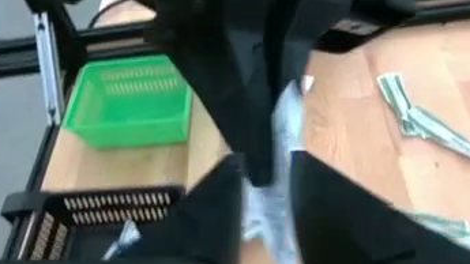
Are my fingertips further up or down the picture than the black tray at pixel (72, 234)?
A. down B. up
B
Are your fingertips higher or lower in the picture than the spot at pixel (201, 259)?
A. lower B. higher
B
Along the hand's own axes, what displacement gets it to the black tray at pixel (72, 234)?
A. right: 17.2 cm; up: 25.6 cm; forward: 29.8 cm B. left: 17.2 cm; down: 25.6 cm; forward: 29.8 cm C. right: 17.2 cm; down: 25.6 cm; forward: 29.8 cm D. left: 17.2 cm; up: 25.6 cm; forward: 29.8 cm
B
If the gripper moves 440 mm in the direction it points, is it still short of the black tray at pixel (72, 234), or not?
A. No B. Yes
A
